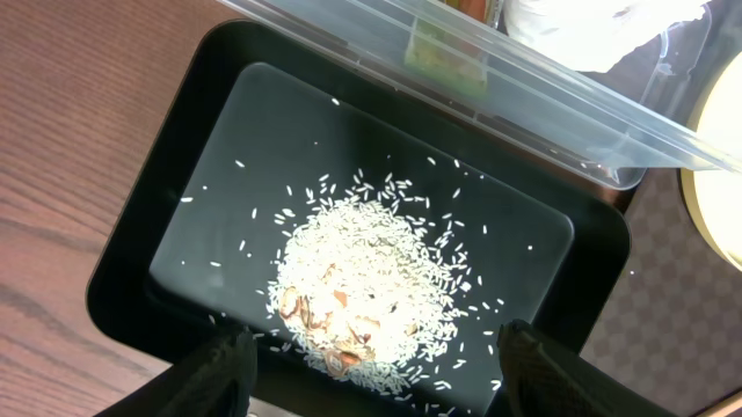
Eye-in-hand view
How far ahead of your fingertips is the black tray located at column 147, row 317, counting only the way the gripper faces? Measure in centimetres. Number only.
10.4
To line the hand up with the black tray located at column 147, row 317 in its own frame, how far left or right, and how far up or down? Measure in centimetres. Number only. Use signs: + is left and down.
13.7, 8.8
